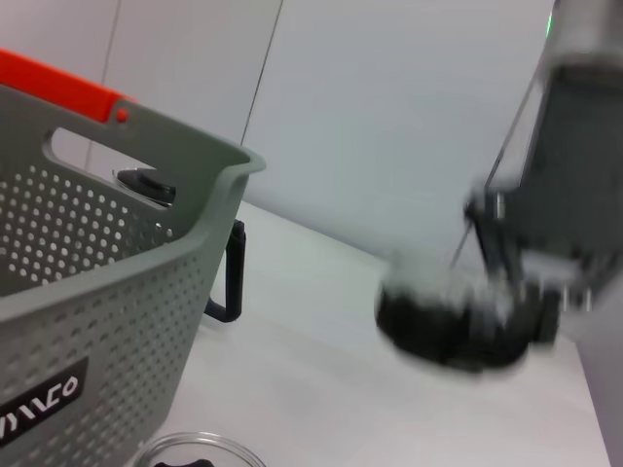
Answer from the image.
Operator: Quick one: depth of the surface at x=598, y=324?
(A) 56.5 cm
(B) 83.5 cm
Robot: B
Operator: Work out whether the surface at x=274, y=450 or the surface at x=397, y=166 is the more distant one.
(A) the surface at x=274, y=450
(B) the surface at x=397, y=166
Robot: B
Operator: Can you tell how far the surface at x=255, y=357 is from the camera?
(A) 33.4 cm
(B) 52.0 cm
Robot: B
Operator: depth from camera for the surface at x=291, y=260
(A) 77.5 cm
(B) 138.4 cm
Robot: A
Operator: Where along the depth axis is the surface at x=253, y=415, counting from the camera?
(A) 9.6 cm
(B) 44.4 cm
(C) 20.7 cm
Robot: B
Operator: Please determine how far apart the surface at x=253, y=415 and the surface at x=397, y=166 are.
(A) 51.3 cm
(B) 25.4 cm
Robot: A
Operator: Does the surface at x=40, y=169 lie beyond 80 cm of the camera?
(A) No
(B) Yes
Robot: A
